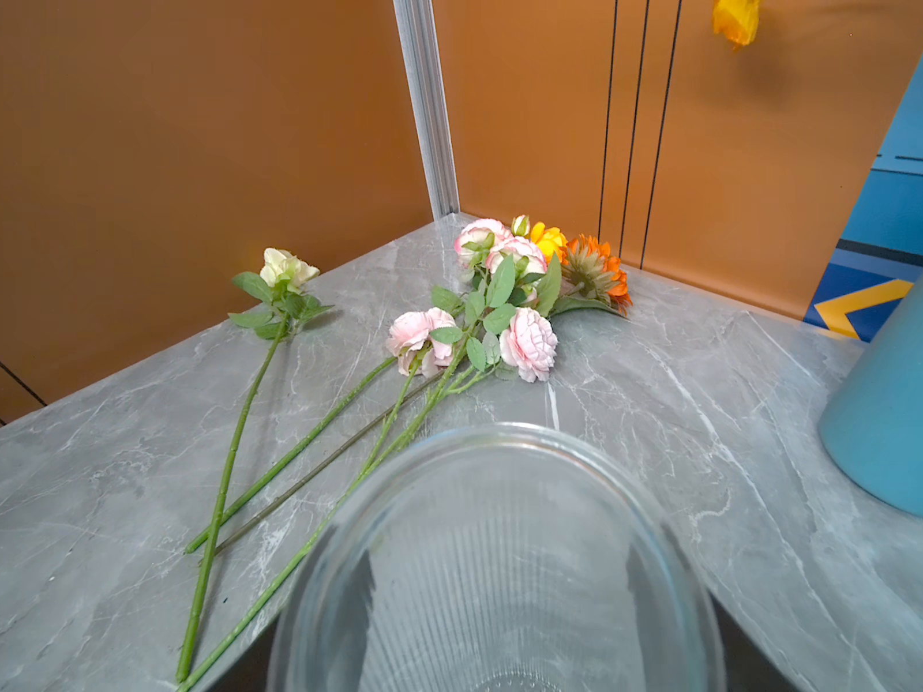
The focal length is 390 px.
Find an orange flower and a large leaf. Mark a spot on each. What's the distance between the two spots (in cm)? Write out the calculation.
Orange flower: pixel (595, 275), depth ≈ 43.4 cm
Large leaf: pixel (245, 279), depth ≈ 52.0 cm
Gap across the image ≈ 44.8 cm
Depth gap = 52.0 − 43.4 = 8.6 cm
Total distance = √(gap across the image² + depth gap²) = √(44.8² + 8.6²) = 45.6 cm
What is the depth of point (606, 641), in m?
0.07
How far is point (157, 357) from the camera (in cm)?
46.2
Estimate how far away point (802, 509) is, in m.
0.27
